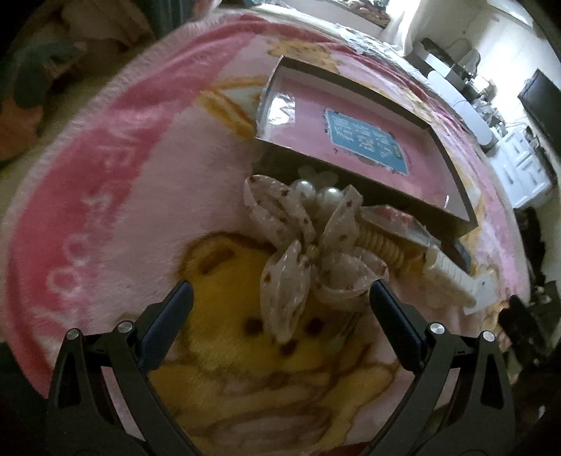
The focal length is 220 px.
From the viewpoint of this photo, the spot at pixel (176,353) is 3.9 in away.
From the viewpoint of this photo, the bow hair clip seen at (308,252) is 5.0 in away.
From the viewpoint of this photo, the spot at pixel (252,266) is 5.4 in away.
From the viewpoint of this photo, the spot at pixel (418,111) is 17.3 in away.
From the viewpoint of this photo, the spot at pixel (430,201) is 9.4 in away.
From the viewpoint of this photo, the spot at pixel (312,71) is 10.7 in away.
